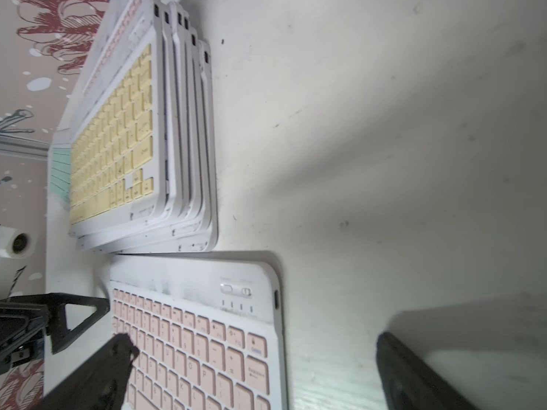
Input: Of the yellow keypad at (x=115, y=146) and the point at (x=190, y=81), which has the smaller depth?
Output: the point at (x=190, y=81)
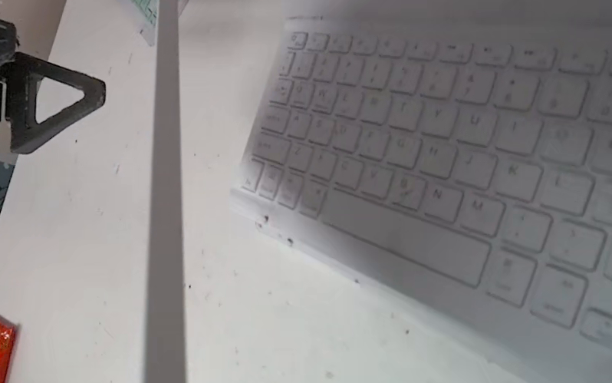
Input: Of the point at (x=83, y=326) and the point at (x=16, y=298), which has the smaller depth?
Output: the point at (x=83, y=326)
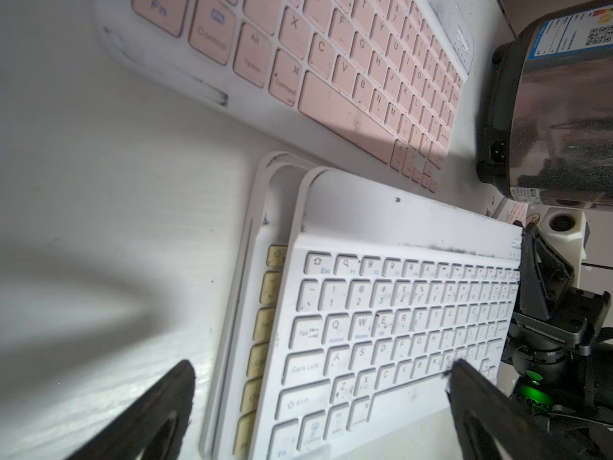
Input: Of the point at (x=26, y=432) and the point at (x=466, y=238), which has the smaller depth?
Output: the point at (x=26, y=432)
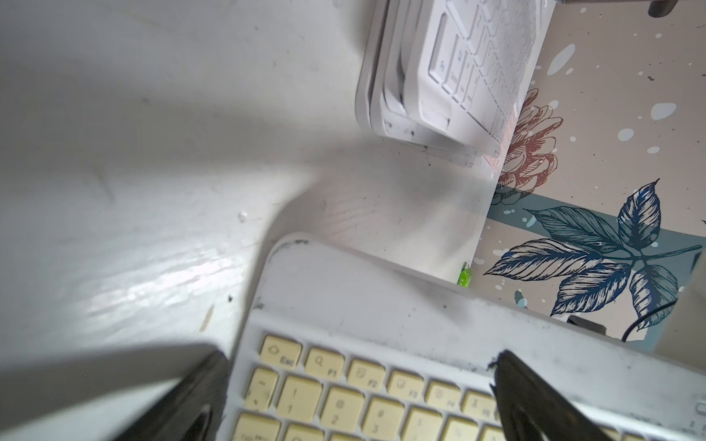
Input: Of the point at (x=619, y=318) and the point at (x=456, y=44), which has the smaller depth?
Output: the point at (x=456, y=44)
